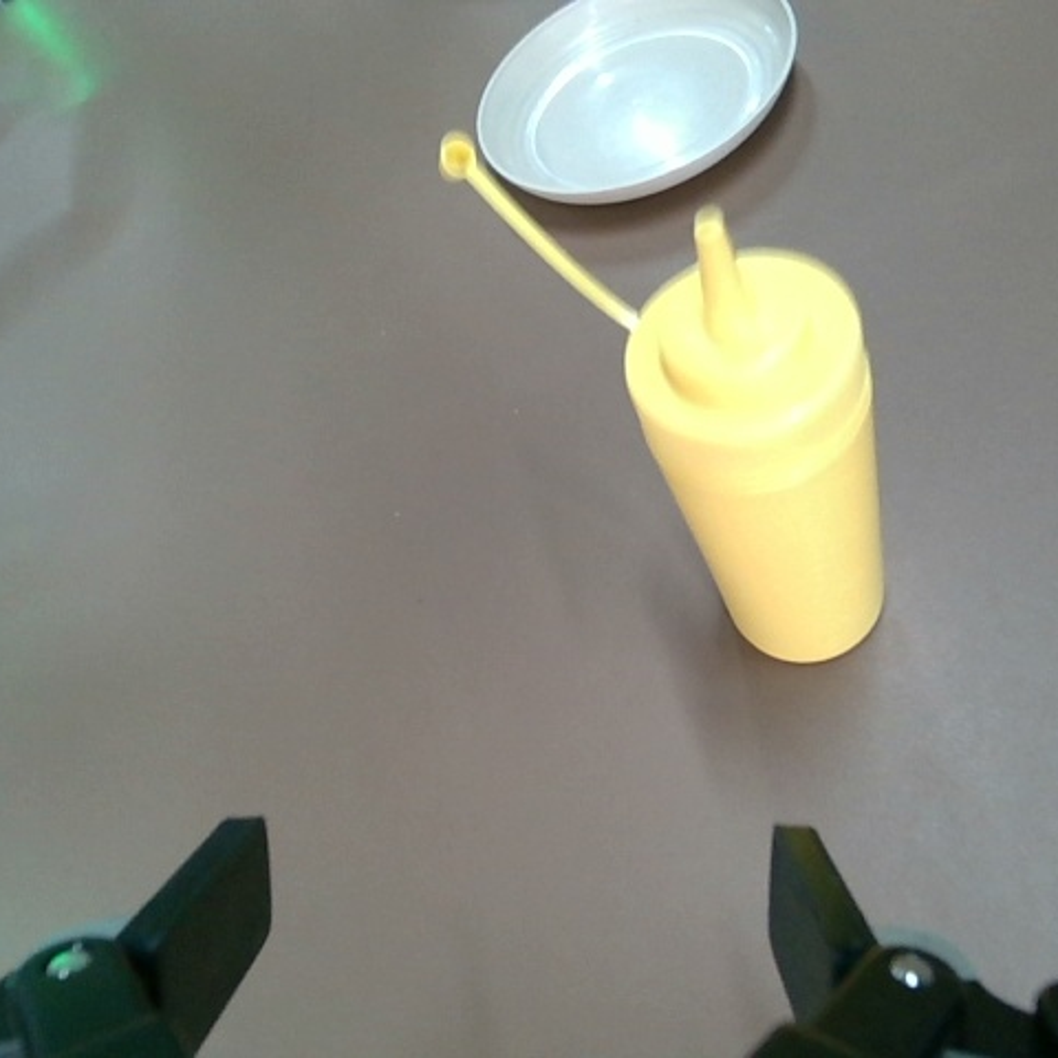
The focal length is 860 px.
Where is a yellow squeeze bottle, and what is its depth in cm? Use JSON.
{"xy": [743, 358], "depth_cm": 20.2}
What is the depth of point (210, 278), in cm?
59.3
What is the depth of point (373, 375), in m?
0.495
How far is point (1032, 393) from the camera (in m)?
0.360
